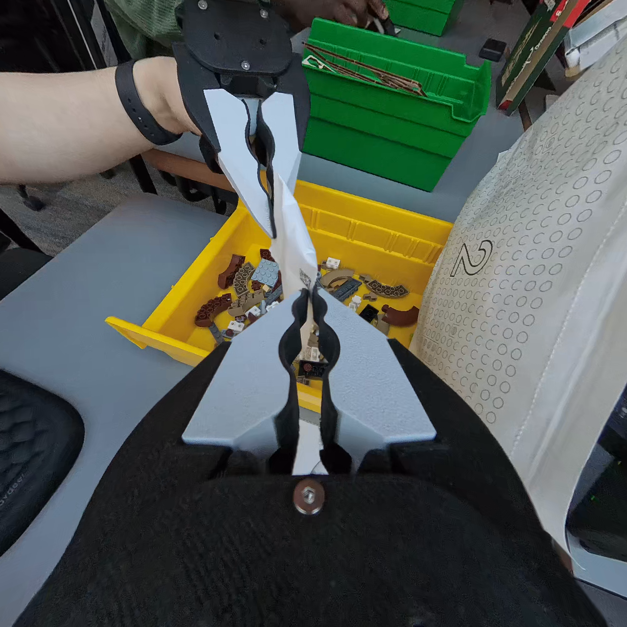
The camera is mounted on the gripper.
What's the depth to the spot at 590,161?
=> 12.8 cm, roughly.
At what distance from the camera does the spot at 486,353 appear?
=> The depth is 15.2 cm.
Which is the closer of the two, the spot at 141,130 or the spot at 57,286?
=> Closer: the spot at 141,130
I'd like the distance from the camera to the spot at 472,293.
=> I'd say 17.9 cm.
